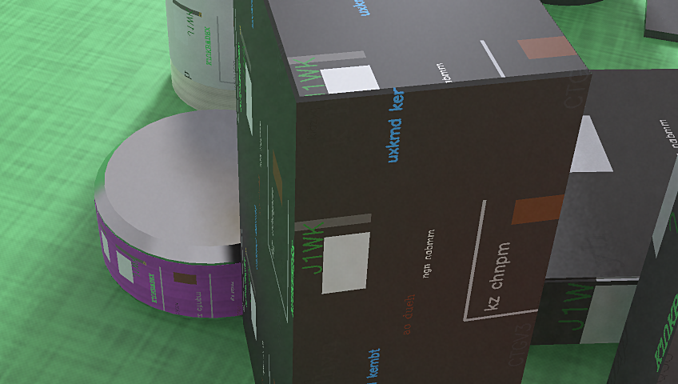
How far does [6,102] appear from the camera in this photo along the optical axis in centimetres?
46.4

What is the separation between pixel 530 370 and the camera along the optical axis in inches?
14.12

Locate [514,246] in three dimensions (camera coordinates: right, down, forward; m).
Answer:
(0.040, 0.012, 0.238)

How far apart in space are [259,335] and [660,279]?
0.383 feet

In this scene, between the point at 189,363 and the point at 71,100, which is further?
the point at 71,100

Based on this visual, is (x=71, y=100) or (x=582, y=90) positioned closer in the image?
(x=582, y=90)

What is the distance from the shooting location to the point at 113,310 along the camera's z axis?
372 millimetres

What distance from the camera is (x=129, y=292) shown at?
1.218 ft

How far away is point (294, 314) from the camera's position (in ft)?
0.777

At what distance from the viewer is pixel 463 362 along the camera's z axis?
0.261 meters

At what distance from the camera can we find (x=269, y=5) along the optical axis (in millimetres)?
225

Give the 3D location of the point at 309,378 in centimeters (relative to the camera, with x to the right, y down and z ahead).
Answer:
(-0.7, 4.4, 25.2)

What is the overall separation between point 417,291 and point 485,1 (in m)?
0.067

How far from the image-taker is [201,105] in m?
0.462

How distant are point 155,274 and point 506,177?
0.548 feet

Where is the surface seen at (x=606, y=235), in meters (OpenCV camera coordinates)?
(0.092, 0.015, 0.365)

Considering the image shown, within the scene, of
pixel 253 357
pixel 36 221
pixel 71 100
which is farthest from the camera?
pixel 71 100

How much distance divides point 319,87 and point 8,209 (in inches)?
9.63

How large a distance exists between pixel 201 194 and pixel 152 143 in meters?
0.035

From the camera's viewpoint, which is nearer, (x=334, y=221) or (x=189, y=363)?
(x=334, y=221)

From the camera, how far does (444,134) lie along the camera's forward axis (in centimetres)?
21.2

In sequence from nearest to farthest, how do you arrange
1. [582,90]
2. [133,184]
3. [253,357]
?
[582,90]
[253,357]
[133,184]

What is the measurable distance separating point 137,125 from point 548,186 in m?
0.264
